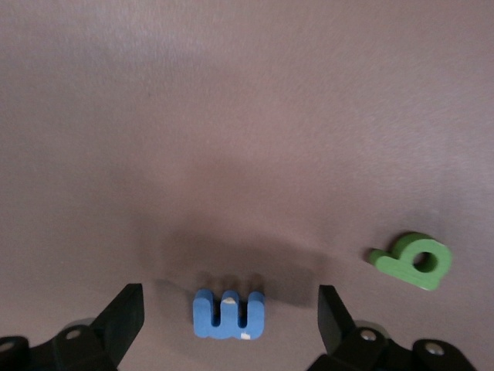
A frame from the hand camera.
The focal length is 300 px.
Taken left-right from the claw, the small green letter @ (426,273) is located 9 cm right.
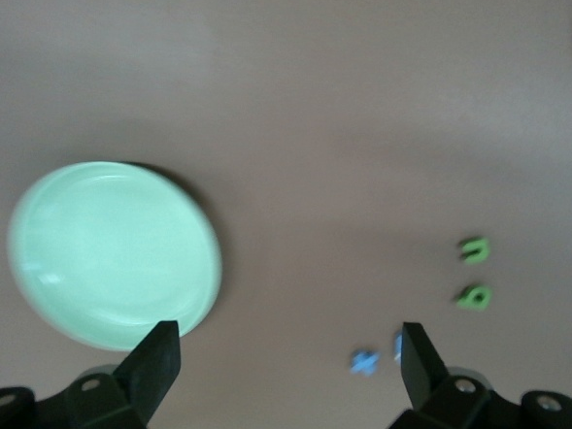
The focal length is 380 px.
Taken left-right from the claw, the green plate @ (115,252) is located 20 cm left.
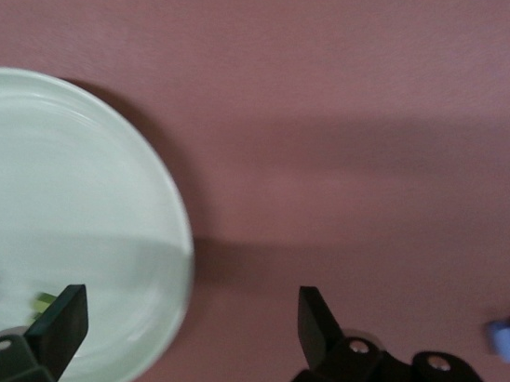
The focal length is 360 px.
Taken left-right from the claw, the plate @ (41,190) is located 9 cm left.
